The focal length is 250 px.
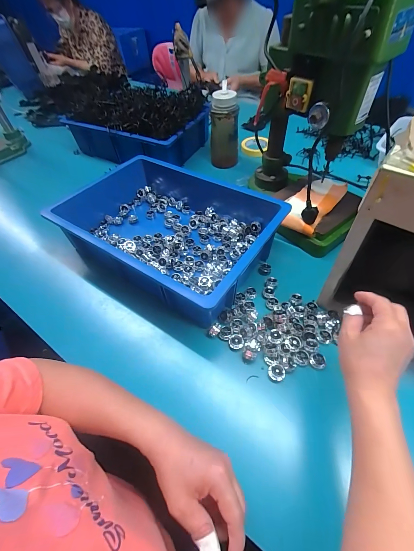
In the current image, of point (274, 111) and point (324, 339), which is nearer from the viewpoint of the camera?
point (324, 339)

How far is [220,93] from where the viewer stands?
0.770 metres

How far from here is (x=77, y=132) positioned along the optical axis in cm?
102.9

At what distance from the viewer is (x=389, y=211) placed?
307mm

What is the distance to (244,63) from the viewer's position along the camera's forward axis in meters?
1.517

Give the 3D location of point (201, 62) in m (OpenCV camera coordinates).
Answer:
(-0.040, -1.484, 1.750)

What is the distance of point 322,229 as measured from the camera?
0.564 metres

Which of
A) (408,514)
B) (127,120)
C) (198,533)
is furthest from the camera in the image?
(127,120)

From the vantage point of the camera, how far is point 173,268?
0.554 m

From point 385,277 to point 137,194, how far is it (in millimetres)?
665

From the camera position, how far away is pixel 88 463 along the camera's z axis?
11.59 inches

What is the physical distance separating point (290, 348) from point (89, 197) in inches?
25.71

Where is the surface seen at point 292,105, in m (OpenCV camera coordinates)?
(0.177, -0.351, 0.519)

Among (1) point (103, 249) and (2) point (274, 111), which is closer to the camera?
(1) point (103, 249)

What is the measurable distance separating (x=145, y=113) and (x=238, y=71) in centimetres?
114.5

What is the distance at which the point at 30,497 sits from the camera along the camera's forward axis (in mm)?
200

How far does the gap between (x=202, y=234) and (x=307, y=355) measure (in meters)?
0.364

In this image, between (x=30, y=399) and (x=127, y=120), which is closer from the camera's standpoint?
(x=30, y=399)

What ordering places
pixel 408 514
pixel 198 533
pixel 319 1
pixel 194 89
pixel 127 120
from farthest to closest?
pixel 194 89, pixel 127 120, pixel 319 1, pixel 198 533, pixel 408 514

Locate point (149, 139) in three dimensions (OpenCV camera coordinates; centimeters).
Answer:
(-18.8, -44.6, 82.2)

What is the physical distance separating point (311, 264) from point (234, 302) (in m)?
0.234

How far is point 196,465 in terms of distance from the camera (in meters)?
0.272

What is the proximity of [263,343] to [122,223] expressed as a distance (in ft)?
1.650
